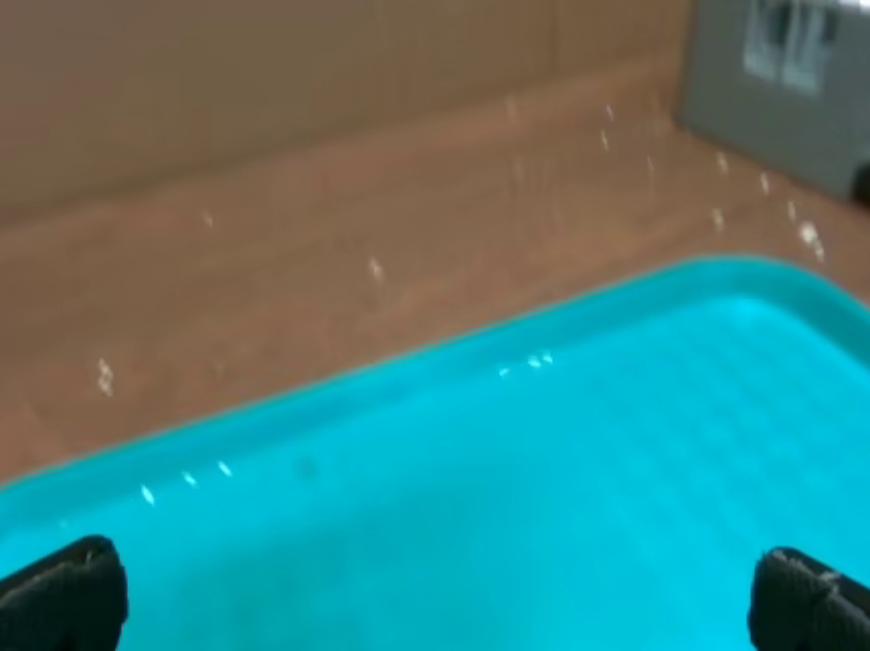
(1) Am I, at my fingertips, closer than 0.3m to the teal tray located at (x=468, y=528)? Return a boolean.
Solution: true
